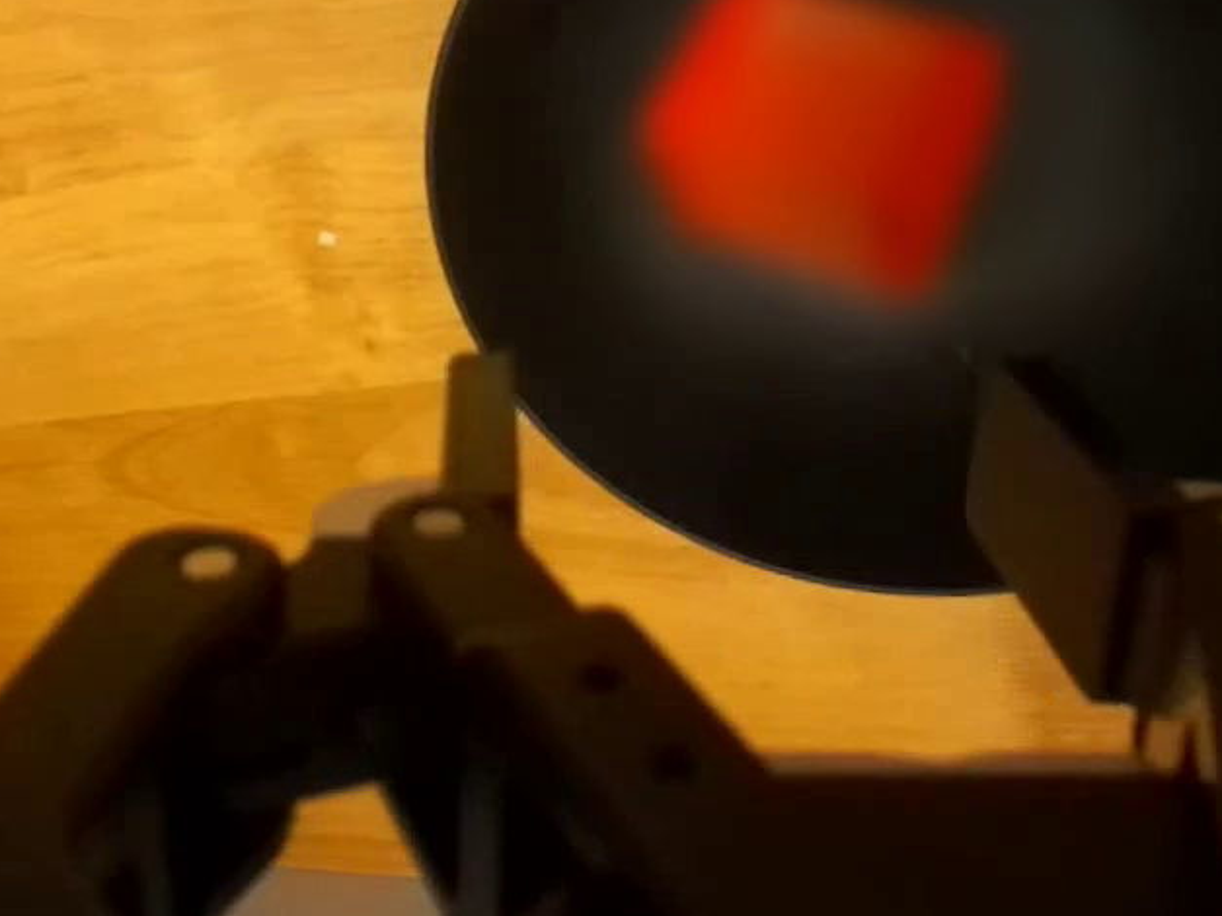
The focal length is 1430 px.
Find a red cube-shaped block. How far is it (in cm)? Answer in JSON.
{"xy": [829, 135], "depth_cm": 29.9}
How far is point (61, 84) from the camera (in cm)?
40.6
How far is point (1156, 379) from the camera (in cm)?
27.9
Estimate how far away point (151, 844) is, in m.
0.094
